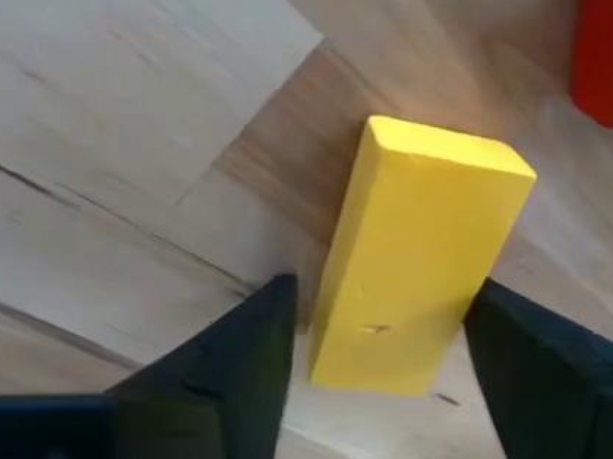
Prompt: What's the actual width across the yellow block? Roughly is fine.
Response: 3 centimetres

